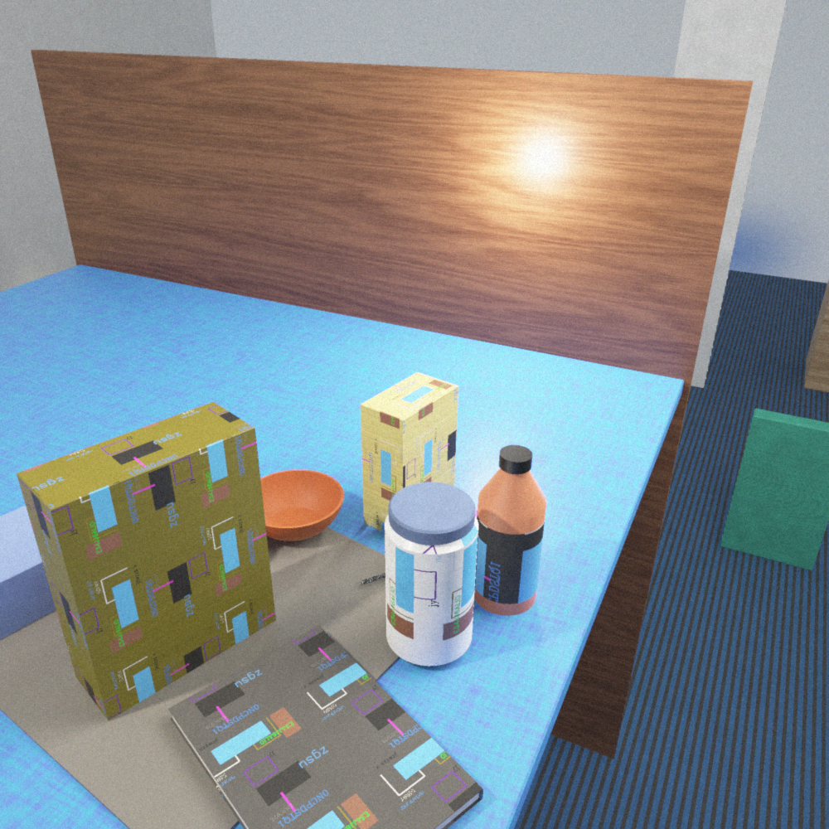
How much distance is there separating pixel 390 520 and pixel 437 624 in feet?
0.334

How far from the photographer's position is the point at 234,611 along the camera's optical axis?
0.676m

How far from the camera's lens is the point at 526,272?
123.5cm

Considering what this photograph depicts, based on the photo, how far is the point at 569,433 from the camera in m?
1.047

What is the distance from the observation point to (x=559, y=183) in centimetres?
115.0

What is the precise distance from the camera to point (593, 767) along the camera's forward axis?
5.289ft

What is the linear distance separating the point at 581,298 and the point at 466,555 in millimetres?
703

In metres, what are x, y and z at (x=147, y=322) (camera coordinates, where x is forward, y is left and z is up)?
(1.394, 0.493, 0.170)

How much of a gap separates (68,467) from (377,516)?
0.361 metres

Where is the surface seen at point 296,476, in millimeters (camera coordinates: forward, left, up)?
(881, 138, -72)

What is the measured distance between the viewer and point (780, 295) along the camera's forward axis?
167.26 inches

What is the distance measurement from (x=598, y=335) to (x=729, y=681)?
3.538 ft

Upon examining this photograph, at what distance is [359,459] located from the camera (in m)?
0.982

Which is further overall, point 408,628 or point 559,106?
point 559,106

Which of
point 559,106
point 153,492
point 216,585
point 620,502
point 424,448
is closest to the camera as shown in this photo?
point 153,492

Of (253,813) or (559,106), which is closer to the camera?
(253,813)

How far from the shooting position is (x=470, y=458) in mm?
986
